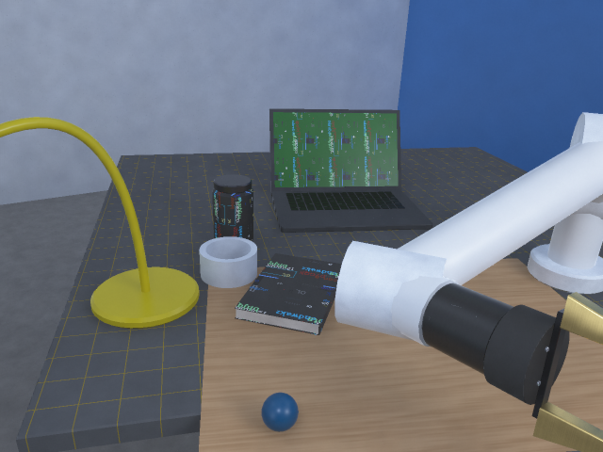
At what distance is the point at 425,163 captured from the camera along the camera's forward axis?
1.54 m

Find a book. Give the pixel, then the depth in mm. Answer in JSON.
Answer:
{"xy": [291, 294], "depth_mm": 775}

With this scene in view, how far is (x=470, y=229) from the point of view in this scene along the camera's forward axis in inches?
23.25

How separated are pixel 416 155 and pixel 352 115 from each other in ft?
1.45

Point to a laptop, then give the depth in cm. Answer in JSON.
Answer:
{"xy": [339, 171], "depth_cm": 124.5}

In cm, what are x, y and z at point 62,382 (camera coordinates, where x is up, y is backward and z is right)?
(-19.0, -60.6, -28.9)

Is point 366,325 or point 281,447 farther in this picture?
point 366,325

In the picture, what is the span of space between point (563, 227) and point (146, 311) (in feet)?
2.26

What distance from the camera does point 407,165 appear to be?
1514 millimetres

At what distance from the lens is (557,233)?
0.86m

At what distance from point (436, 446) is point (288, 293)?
12.60 inches

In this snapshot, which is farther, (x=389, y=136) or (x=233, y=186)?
(x=389, y=136)

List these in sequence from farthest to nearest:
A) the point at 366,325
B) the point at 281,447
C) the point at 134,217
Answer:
the point at 134,217 → the point at 366,325 → the point at 281,447

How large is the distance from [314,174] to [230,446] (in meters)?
0.80

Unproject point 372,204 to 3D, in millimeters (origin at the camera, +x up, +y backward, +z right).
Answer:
(49, -1160, 165)

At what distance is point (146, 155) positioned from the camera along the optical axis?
1.50 metres

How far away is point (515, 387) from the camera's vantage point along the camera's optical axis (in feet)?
1.43

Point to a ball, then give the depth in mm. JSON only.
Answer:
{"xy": [280, 411], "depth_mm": 528}

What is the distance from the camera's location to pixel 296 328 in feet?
2.36

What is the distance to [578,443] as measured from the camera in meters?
0.43
